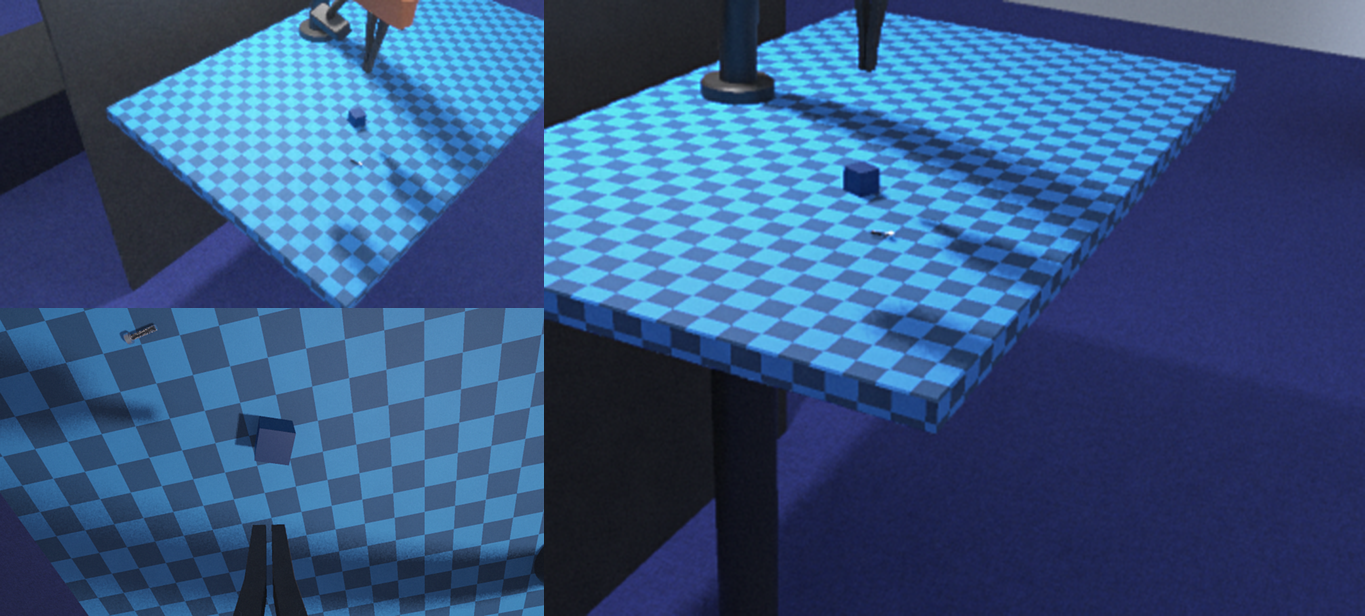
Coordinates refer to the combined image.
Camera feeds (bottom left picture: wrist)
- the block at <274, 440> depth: 23.6cm.
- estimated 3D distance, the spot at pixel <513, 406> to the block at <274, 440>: 19.0cm.
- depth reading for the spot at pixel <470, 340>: 23.5cm.
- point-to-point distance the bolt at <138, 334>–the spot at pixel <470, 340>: 22.9cm.
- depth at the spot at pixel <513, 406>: 25.9cm.
